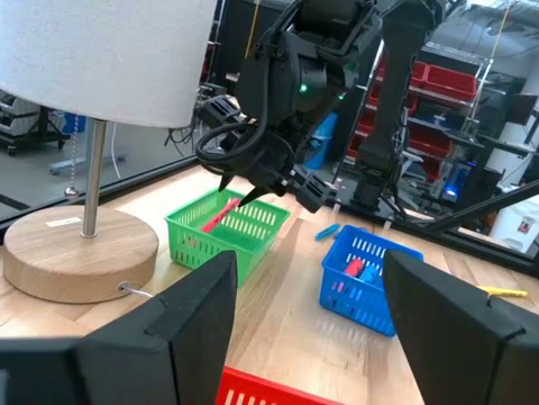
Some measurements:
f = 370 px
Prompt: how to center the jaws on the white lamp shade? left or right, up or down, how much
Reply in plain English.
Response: Roughly 0.142 metres left and 0.066 metres up.

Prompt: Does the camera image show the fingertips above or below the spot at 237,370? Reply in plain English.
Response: In the camera image, the fingertips are above the spot at 237,370.

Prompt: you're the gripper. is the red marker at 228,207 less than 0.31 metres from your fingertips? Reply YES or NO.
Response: NO

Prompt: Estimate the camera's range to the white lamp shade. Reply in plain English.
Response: Roughly 0.261 metres from the viewpoint.

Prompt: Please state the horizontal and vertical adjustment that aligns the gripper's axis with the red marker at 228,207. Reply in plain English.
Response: The gripper should go 0.084 metres left and 0.119 metres down.

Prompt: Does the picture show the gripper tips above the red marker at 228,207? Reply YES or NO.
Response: NO.

